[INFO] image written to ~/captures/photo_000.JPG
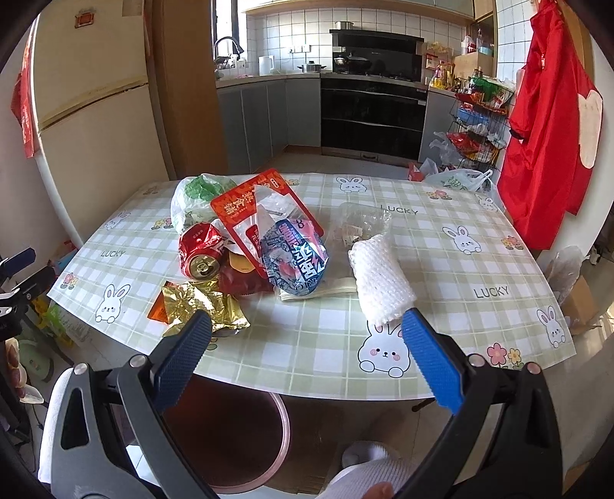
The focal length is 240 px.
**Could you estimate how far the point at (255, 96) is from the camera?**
Around 1385 mm.

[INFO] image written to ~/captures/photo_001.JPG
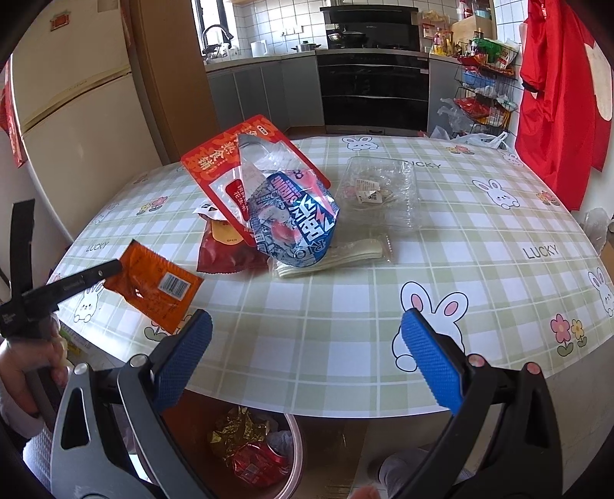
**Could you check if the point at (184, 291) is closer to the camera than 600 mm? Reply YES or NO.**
YES

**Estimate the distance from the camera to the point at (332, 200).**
The camera is 232 mm from the point at (332, 200).

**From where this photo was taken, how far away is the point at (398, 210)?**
Around 307 mm.

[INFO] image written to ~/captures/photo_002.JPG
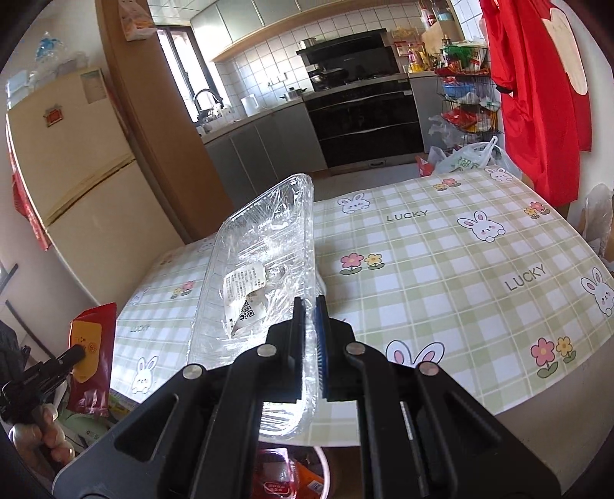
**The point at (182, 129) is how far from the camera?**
I'd say 888 mm.

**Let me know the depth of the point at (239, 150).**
It's roughly 1433 mm from the lens.

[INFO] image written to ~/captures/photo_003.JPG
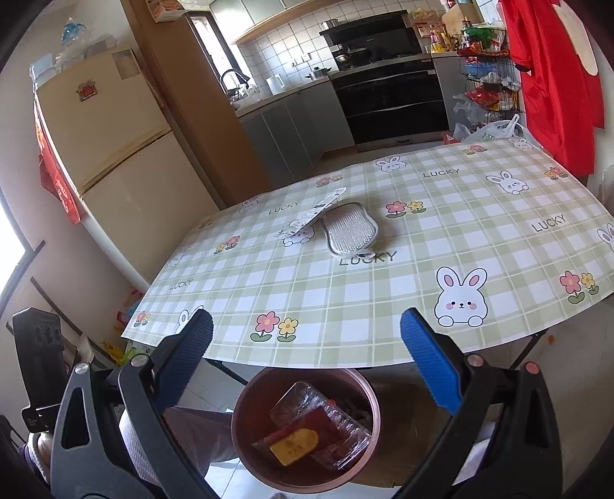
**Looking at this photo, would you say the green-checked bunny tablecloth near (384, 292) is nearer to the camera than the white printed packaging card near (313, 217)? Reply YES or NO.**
YES

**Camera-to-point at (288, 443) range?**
Looks like 291 mm.

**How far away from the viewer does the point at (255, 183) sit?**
Looks like 1172 mm.

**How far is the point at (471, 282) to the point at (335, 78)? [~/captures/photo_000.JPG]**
Approximately 1939 mm.

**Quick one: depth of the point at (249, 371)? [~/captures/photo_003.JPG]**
The camera is 818 mm from the point at (249, 371).

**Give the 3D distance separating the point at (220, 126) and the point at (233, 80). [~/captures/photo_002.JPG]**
737 mm

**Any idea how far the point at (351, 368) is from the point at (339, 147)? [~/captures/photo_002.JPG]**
approx 2127 mm

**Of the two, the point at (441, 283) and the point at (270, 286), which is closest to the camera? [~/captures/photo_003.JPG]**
Pretty sure it's the point at (441, 283).

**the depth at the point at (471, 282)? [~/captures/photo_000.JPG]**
The point at (471, 282) sits about 349 mm away.

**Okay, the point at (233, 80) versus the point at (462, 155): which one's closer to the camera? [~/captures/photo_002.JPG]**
The point at (462, 155), I think.

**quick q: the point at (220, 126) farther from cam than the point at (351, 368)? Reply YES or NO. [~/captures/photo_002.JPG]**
YES

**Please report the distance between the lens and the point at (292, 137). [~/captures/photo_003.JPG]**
1693 mm, roughly.

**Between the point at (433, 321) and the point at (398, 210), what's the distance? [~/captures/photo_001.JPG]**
They're about 167 mm apart.

